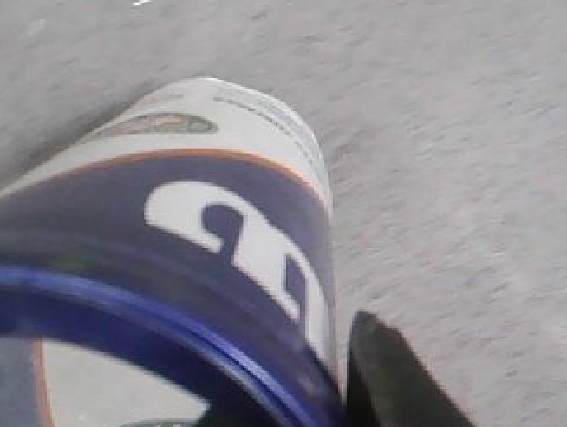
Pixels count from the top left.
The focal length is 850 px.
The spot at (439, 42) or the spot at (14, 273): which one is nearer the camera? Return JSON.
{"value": "spot at (14, 273)"}
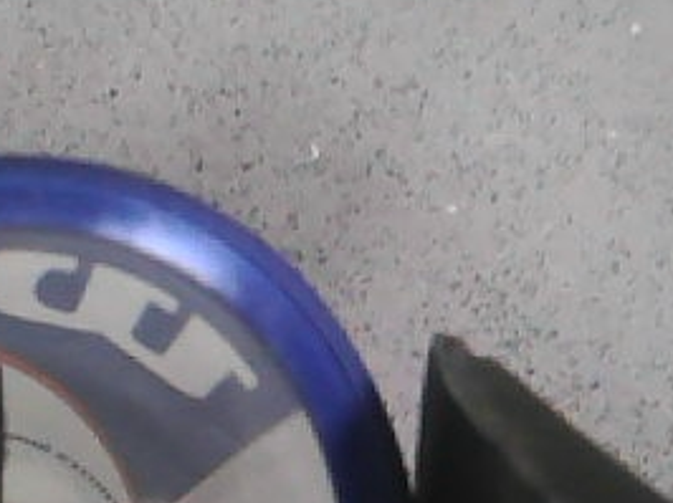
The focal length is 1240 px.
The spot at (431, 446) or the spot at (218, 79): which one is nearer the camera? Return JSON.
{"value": "spot at (431, 446)"}
